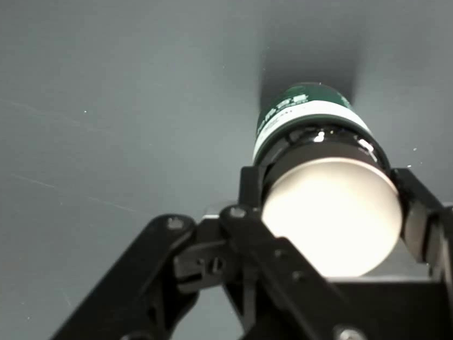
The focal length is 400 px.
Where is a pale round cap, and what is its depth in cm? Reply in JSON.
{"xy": [331, 208], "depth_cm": 14.7}
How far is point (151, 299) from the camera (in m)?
0.090
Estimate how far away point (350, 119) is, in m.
0.181
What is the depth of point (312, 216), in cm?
14.9
